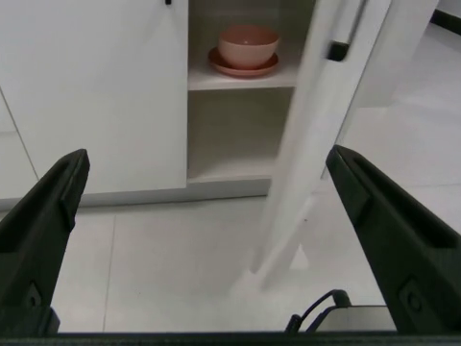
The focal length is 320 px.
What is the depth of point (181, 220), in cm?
90.8
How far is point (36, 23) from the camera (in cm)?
56.9
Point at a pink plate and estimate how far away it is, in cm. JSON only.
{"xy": [220, 65], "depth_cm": 72.4}
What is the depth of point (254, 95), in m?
1.131
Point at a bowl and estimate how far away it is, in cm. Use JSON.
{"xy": [250, 48], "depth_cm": 67.5}
